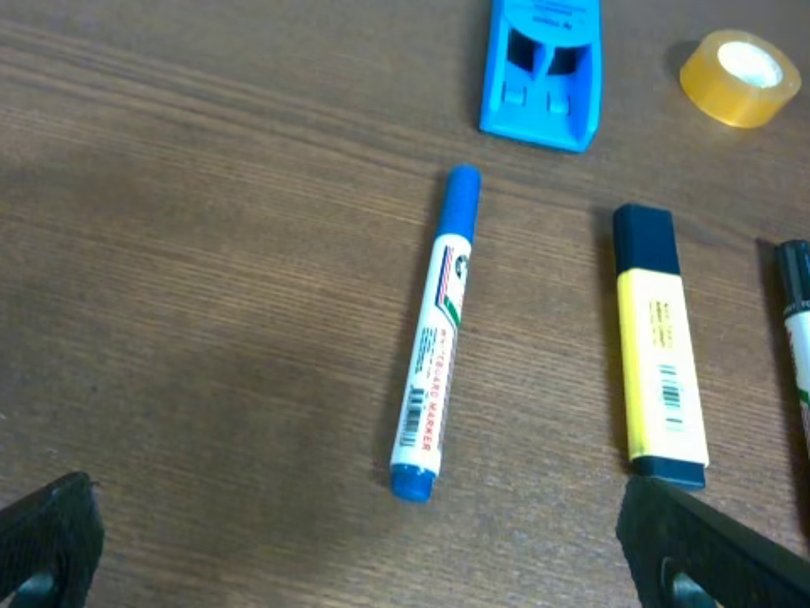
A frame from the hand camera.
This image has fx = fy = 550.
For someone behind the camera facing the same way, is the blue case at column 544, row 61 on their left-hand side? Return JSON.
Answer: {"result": "no"}
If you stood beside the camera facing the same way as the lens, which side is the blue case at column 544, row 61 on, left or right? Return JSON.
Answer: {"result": "right"}
